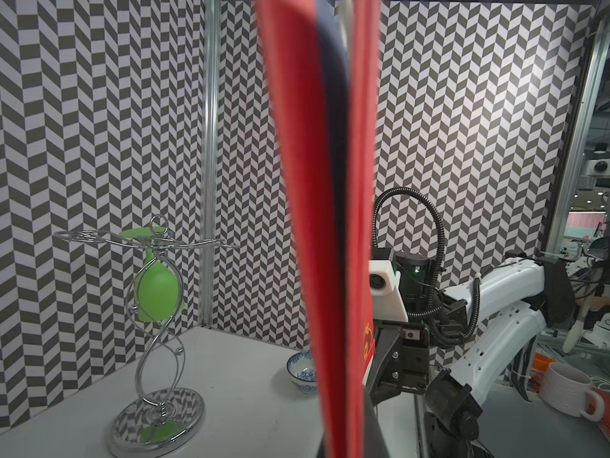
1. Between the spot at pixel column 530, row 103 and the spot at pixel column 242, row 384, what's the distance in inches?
The distance is about 38 in.
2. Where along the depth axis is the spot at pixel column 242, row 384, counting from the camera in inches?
It's about 24 in away.
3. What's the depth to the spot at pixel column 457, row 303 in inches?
About 14 in.
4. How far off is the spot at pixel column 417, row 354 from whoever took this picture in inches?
Roughly 10 in.
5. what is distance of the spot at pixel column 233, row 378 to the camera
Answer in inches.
25 in.
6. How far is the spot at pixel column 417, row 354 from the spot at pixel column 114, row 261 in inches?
About 27 in.
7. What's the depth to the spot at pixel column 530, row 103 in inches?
Estimated at 24 in.
